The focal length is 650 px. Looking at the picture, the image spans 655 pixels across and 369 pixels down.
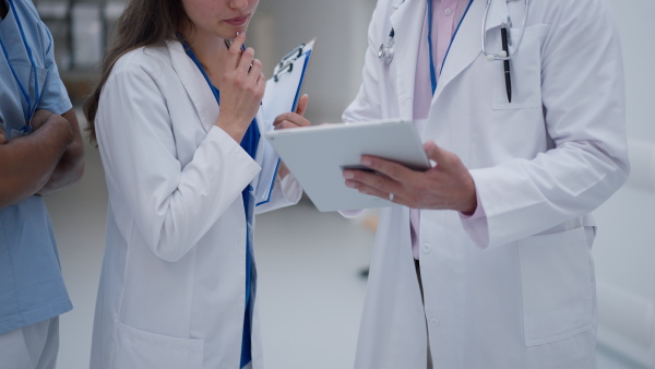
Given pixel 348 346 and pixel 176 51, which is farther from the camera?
pixel 348 346

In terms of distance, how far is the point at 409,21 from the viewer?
1462 millimetres

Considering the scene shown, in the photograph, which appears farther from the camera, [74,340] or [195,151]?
[74,340]

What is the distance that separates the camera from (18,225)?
1254 mm

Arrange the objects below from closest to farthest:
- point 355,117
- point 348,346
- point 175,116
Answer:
point 175,116
point 355,117
point 348,346

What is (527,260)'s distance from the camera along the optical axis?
1269 millimetres

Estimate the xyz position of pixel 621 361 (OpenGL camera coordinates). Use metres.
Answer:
(1.07, -0.64, -2.35)

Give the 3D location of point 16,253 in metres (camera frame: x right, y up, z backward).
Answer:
(-0.59, -0.13, -1.24)

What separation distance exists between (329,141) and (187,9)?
533 mm

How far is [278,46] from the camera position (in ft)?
9.84

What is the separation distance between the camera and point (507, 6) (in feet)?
4.25

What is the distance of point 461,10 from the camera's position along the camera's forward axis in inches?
55.2

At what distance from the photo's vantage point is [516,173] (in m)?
1.18

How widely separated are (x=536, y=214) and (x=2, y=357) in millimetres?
1016

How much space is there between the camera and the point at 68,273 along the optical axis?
2.69 meters

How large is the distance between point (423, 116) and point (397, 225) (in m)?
0.25

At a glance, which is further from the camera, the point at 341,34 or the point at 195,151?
the point at 341,34

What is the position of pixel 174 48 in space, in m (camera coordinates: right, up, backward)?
(-0.32, 0.28, -1.33)

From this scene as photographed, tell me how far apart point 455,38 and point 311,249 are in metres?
1.89

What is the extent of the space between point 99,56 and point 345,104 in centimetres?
116

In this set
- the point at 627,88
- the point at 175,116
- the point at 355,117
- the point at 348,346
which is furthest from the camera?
the point at 348,346

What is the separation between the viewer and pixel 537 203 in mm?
1175

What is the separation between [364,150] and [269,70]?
208 cm
